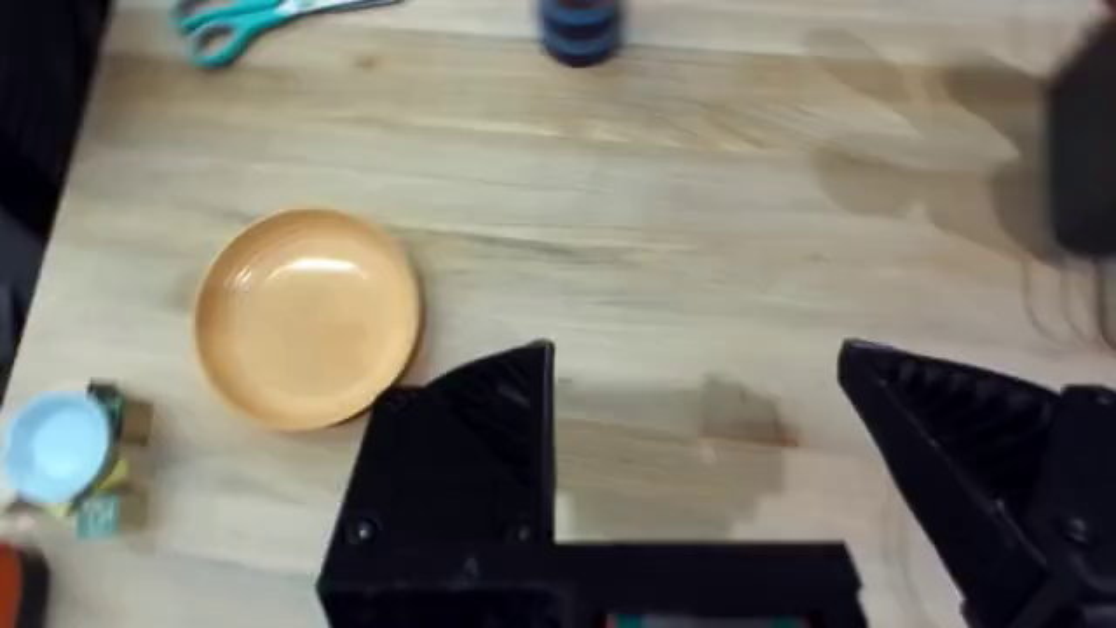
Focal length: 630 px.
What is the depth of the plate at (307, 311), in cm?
49.1
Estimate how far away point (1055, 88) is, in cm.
45.9
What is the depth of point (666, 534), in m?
0.461
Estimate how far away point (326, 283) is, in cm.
52.3
